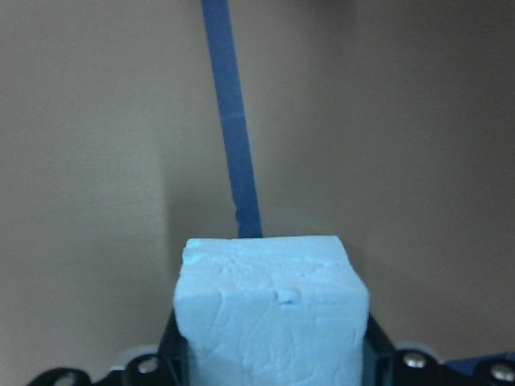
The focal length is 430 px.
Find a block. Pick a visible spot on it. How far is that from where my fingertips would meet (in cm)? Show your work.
Where the fingertips would meet: pixel (266, 319), depth ≈ 16.0 cm
Block: pixel (272, 309), depth ≈ 12.1 cm
Ahead = object depth - fingertip depth = 12.1 - 16.0 = -3.9 cm
Right of the fingertips ≈ -0.1 cm
Down from the fingertips ≈ -1.7 cm
Distance = √(ahead² + right² + down²) = √((-3.9)² + (-0.1)² + (-1.7)²) = 4.3 cm
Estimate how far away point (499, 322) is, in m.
0.182
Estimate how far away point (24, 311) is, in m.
0.184
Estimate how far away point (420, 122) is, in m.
0.170
